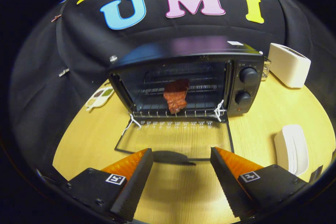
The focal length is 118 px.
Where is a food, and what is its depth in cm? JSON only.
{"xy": [176, 96], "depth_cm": 27.0}
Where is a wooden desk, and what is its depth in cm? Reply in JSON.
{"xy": [270, 112], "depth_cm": 27.6}
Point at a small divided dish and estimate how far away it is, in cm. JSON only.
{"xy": [99, 97], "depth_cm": 47.2}
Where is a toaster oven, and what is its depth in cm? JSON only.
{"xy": [187, 80], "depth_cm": 32.9}
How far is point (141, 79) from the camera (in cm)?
35.9
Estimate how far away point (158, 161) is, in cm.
22.8
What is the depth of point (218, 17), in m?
0.50
